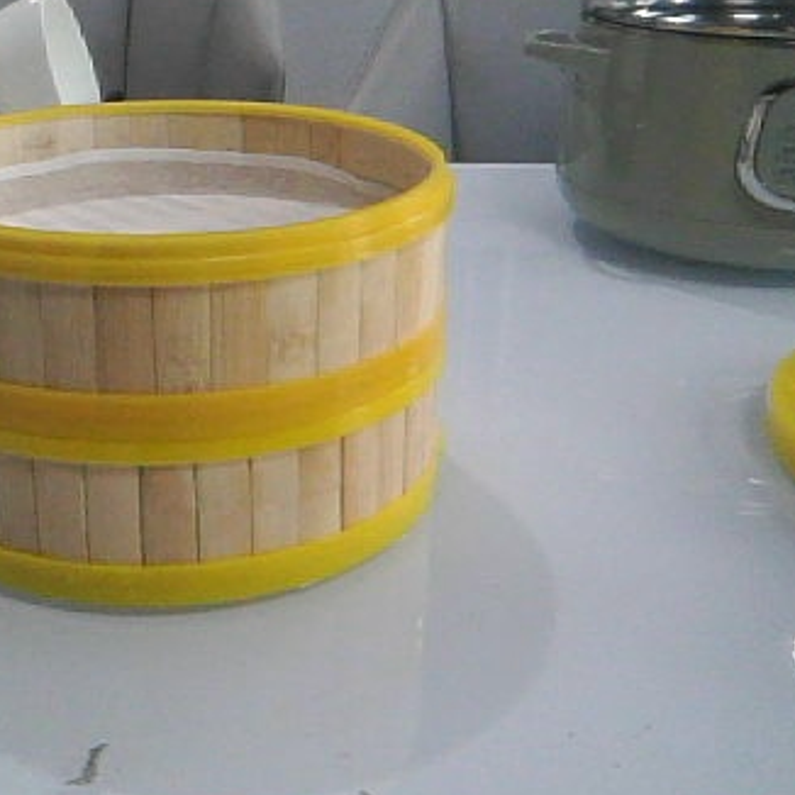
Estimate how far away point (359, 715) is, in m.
0.36
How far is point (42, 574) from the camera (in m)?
0.40
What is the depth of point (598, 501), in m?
0.47
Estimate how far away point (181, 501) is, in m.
0.39
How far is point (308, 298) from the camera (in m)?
0.38
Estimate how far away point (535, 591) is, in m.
0.41
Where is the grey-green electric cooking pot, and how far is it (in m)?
(710, 154), 0.659 m
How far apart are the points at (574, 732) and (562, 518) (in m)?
0.12
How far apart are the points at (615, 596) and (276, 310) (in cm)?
15.7
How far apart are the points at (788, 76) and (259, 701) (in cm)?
46.6
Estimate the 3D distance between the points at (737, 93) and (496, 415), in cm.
24.9
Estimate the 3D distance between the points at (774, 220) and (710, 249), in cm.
3.7
